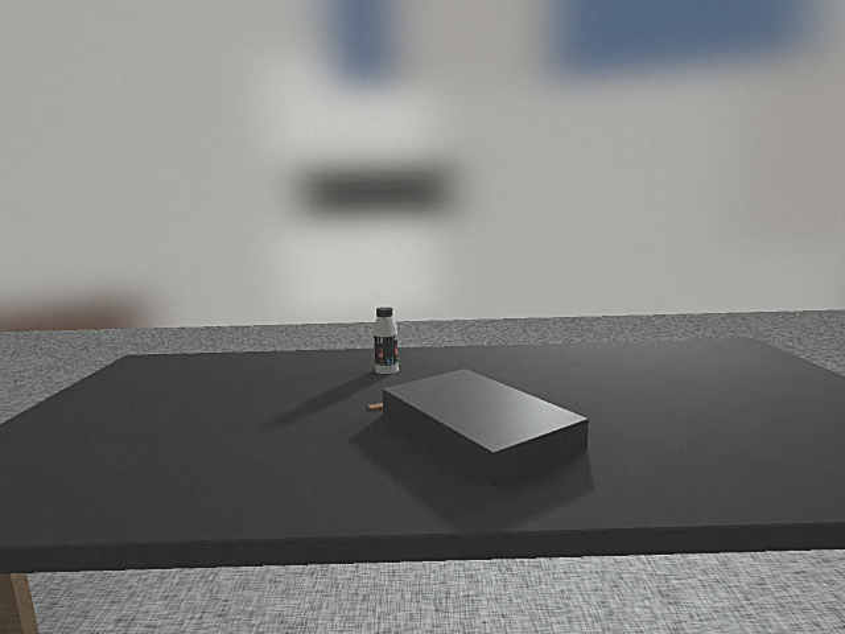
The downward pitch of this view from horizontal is 13°.
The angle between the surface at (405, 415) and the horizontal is 90°.
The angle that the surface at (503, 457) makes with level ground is 89°.
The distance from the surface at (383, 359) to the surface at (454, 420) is 32.8cm.
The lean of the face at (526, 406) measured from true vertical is 90°.
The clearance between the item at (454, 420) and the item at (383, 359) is 15.8cm.
